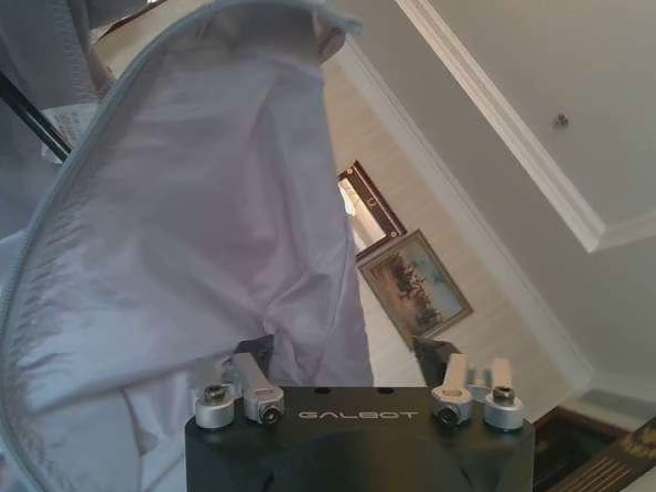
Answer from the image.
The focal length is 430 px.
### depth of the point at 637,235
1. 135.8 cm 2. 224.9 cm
2

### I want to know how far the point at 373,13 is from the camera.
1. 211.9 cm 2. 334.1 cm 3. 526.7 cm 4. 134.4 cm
2

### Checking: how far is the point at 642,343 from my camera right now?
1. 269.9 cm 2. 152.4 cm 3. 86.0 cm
1

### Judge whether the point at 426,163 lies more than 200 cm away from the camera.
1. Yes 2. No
1

